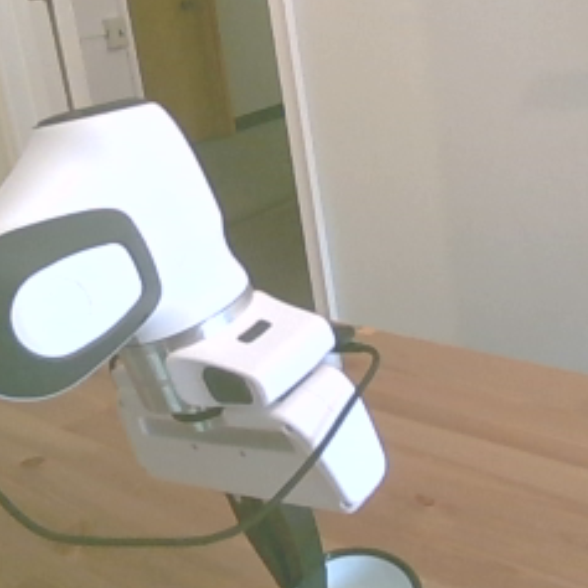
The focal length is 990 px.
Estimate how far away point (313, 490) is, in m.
0.558
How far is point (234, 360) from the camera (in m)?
0.536
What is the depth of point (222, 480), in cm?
61.4
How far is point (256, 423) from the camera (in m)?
0.569
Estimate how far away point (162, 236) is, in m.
0.534
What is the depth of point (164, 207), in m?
0.534
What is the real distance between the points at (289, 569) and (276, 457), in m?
0.106
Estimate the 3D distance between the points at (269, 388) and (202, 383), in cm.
4.7
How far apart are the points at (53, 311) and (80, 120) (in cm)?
10.6
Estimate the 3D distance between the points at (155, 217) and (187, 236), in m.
0.022
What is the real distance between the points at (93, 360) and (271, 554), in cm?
21.8
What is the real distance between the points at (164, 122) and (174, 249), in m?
0.070
